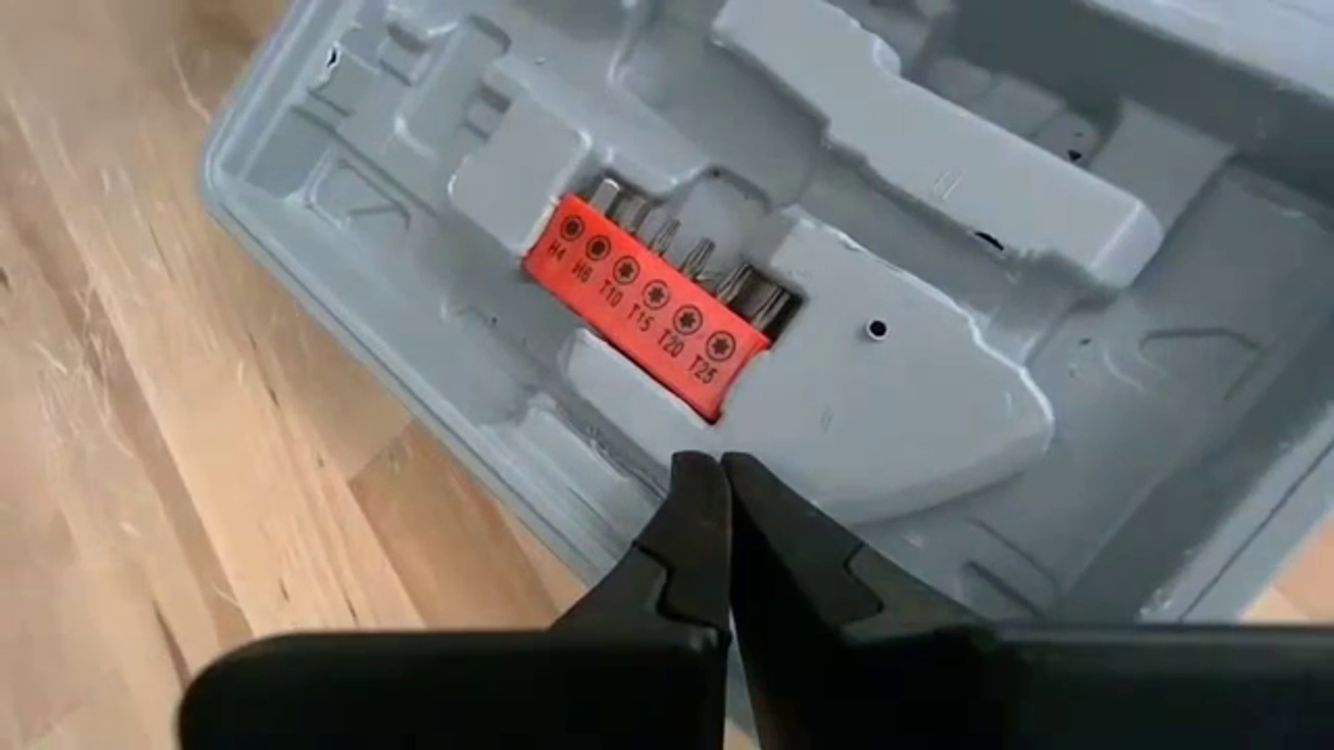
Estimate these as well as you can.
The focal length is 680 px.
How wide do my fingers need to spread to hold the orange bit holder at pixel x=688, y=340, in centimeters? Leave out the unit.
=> 1.8
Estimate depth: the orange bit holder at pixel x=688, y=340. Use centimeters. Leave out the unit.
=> 12.4
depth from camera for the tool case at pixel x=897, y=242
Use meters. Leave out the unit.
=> 0.116
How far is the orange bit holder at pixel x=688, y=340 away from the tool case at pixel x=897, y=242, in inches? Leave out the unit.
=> 1.6
